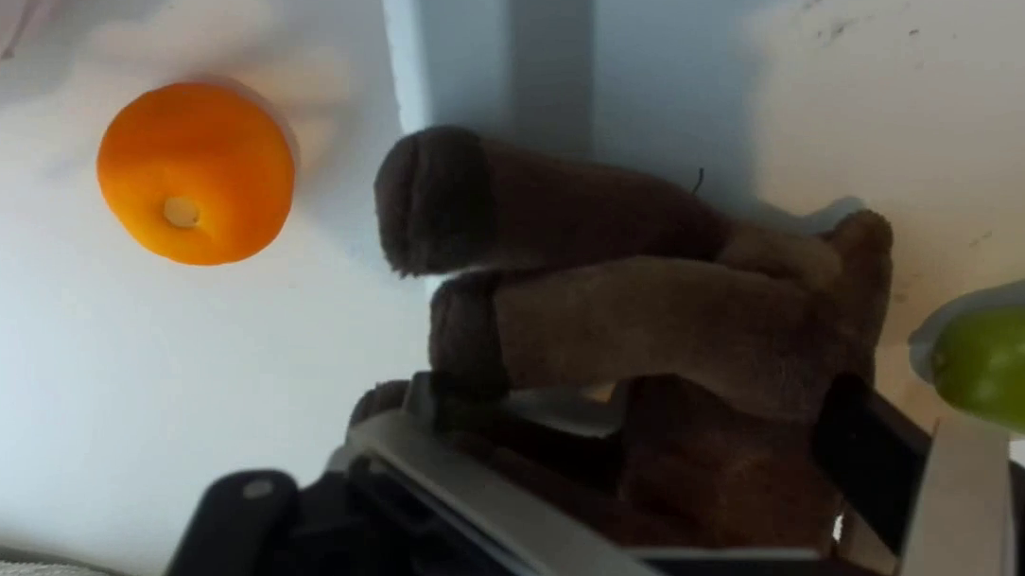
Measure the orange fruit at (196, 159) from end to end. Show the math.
Real size ≈ 7.7 cm
Endpoints: (196, 78), (196, 265)
Apparent size = 265 - 78 = 187 px
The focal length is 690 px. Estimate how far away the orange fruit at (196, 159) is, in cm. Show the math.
Distance = focal length * real size / apparent size = 690 * 7.7 / 187 = 28.4 cm
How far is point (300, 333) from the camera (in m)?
0.368
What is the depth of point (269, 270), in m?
0.345
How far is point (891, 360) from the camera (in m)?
0.211
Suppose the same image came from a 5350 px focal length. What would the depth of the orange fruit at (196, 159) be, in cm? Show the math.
Distance = focal length * real size / apparent size = 5350 * 7.7 / 187 = 220.3 cm
